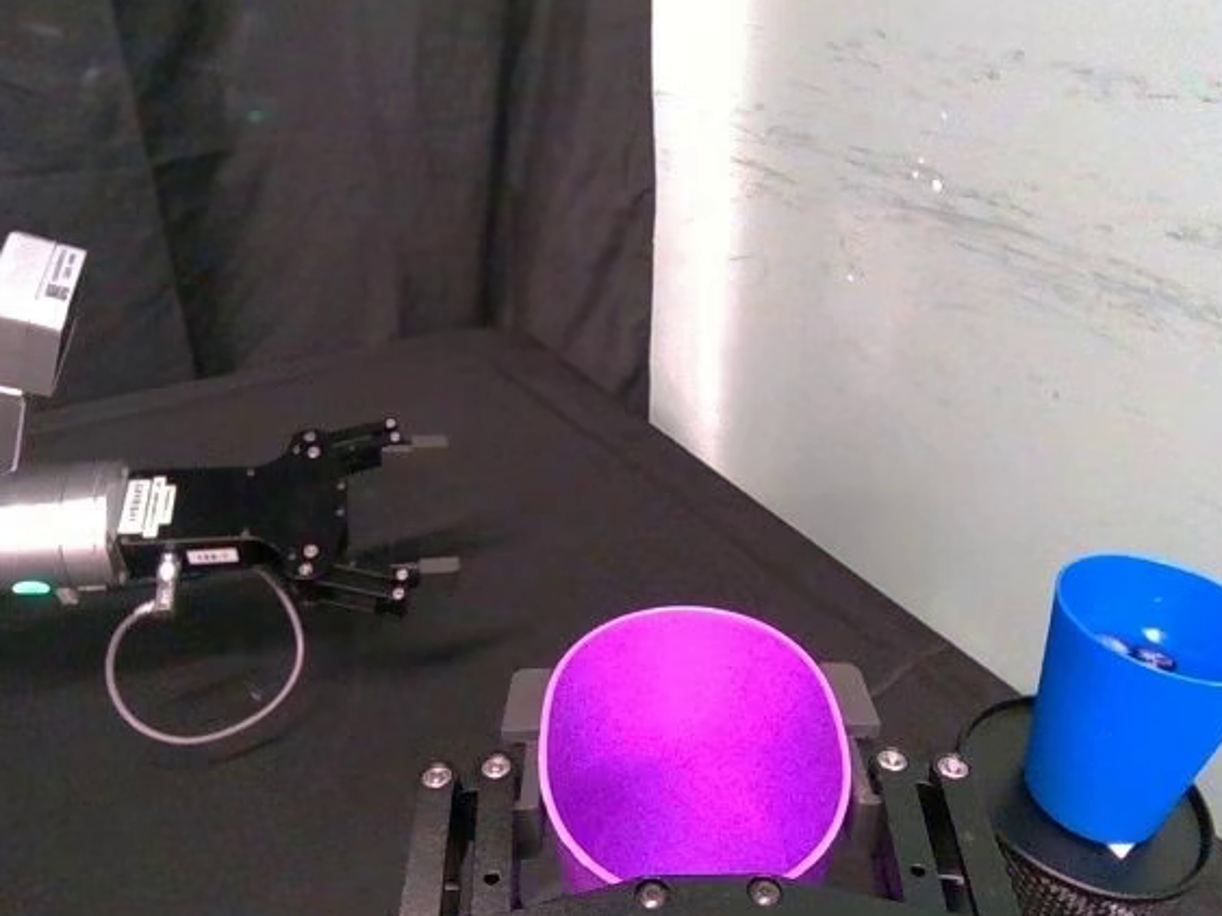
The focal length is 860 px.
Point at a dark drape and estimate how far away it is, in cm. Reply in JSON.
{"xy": [324, 129], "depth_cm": 76.0}
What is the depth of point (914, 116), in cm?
76.7
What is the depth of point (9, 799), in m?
0.394
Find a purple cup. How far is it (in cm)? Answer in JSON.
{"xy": [695, 758], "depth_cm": 16.8}
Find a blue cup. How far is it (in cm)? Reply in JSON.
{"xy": [1129, 608], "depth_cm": 29.5}
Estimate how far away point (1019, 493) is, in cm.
76.6
